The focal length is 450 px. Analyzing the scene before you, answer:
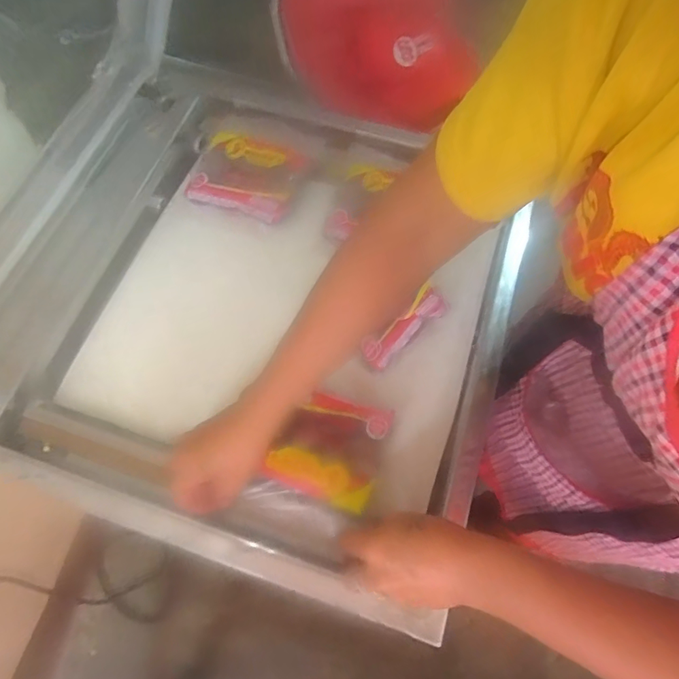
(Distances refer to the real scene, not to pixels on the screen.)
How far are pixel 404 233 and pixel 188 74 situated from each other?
3.868 feet

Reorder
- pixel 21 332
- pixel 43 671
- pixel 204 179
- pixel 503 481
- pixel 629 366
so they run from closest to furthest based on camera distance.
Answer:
1. pixel 629 366
2. pixel 21 332
3. pixel 204 179
4. pixel 503 481
5. pixel 43 671

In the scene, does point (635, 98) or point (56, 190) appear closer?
point (635, 98)

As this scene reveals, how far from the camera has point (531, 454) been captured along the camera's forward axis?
0.49 metres

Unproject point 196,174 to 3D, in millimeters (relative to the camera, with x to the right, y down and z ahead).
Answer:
(-179, -208, 571)

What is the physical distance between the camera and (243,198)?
0.56 m

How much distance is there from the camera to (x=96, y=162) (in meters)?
0.55

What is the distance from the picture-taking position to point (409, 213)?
12.46 inches

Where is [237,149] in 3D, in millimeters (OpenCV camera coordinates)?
(-132, -247, 589)

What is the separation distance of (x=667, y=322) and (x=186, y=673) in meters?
1.03

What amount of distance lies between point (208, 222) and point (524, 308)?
383 millimetres

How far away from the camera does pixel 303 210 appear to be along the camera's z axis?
1.851 ft

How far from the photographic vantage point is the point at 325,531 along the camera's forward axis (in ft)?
1.37

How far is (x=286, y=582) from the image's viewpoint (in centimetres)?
41.6

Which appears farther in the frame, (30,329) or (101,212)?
(101,212)

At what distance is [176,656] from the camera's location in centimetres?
89.3

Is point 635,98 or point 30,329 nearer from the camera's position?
point 635,98

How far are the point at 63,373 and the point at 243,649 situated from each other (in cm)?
74.8

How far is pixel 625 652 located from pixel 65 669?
1126 millimetres

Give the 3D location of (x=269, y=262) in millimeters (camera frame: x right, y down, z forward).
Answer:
(-85, -94, 552)

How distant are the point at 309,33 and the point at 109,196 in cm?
57.3

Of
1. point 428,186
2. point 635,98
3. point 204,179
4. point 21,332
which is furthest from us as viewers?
point 204,179

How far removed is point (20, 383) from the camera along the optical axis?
0.47 m
